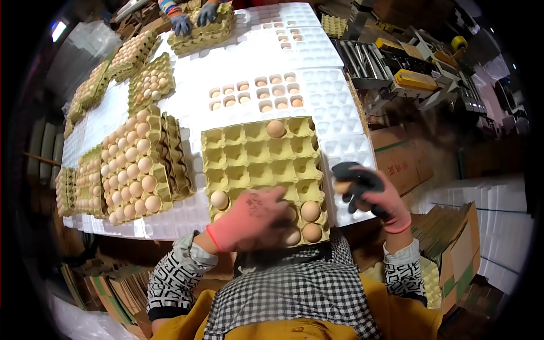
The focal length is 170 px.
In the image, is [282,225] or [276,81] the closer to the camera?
[282,225]

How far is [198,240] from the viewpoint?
10.68 inches

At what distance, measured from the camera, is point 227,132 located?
0.397m

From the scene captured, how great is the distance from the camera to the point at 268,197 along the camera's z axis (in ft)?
0.980

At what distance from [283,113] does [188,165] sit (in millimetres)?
374

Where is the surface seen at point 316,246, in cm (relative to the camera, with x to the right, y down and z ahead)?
(11.0, 18.4, 40.8)

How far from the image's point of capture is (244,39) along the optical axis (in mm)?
608

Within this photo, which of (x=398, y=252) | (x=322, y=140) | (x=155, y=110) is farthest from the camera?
(x=322, y=140)

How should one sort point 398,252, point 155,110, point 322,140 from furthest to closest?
point 322,140 > point 155,110 > point 398,252

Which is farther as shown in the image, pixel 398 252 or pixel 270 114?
pixel 270 114

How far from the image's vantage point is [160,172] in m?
0.347

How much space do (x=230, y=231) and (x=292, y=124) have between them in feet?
0.901

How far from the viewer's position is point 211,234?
26.5cm

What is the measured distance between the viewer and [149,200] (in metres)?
0.331

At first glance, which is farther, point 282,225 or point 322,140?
point 322,140

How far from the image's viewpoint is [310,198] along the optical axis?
14.84 inches

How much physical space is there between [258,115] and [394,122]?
60.81 inches

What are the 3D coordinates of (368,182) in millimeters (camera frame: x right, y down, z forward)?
(157, 12, 257)

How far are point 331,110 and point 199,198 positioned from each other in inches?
21.92

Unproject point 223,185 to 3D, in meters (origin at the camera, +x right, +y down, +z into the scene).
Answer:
(-0.117, 0.024, 0.392)

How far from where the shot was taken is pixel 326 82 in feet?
1.899

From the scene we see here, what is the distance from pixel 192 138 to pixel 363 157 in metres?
0.617

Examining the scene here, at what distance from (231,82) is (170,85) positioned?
0.277 metres
